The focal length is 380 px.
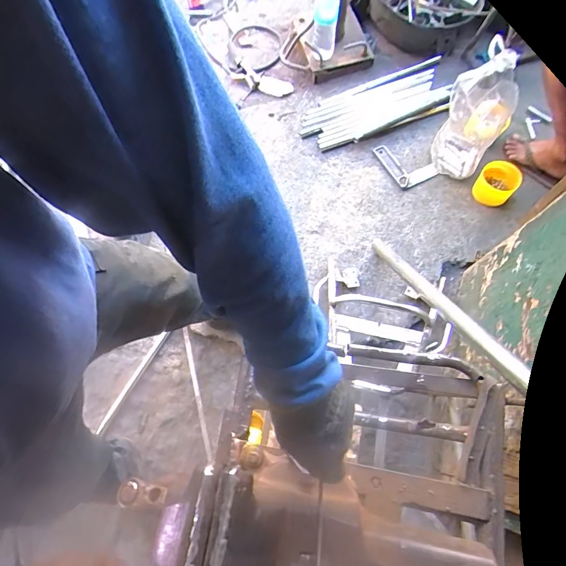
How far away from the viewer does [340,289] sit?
1.14 m

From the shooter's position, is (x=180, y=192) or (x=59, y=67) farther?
(x=180, y=192)

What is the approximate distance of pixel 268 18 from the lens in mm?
1382

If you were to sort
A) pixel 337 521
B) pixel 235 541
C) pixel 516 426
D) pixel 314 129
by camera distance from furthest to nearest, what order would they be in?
pixel 314 129 > pixel 516 426 > pixel 337 521 > pixel 235 541

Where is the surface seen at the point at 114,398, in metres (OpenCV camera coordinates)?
(-0.487, 0.335, 1.097)

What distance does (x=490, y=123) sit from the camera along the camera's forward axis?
3.722 feet

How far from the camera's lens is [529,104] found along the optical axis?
1320 mm

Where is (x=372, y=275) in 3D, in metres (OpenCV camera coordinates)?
(0.271, -0.021, 1.145)

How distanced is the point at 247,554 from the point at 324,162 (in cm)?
114.8

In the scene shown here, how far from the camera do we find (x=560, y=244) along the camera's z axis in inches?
28.73

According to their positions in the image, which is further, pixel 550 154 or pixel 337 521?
pixel 550 154

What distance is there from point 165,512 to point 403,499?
1.044 feet

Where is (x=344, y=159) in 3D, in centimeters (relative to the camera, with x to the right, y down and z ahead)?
(20.8, -41.6, 128.2)

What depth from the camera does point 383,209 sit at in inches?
47.99

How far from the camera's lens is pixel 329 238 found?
120.6cm

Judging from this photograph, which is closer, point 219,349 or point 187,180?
point 187,180

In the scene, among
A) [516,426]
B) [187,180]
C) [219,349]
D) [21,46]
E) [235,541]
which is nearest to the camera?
[21,46]

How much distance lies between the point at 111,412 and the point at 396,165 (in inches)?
46.02

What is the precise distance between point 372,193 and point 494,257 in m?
0.43

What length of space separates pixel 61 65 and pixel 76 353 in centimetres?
29.4

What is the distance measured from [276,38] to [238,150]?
1475mm

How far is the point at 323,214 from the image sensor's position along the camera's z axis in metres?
1.24

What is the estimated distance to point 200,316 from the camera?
85.6cm
